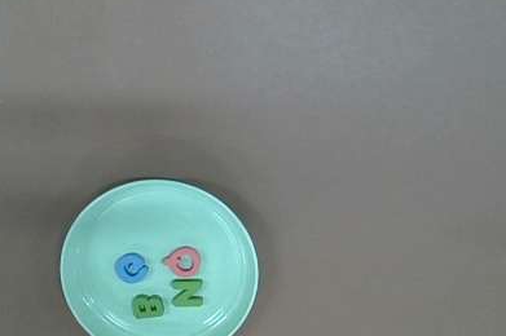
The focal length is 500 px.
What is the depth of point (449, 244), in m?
0.516
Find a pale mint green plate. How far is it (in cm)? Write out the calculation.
Location: (122, 294)
Edge pixels: (61, 271), (258, 271)
Apparent size = 258 - 61 = 197 px
Actual size ≈ 19.8 cm
Distance from the camera = focal length * actual size / apparent size = 500 * 19.8 / 197 = 50.3 cm
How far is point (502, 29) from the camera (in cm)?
46.3
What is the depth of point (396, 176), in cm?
49.9
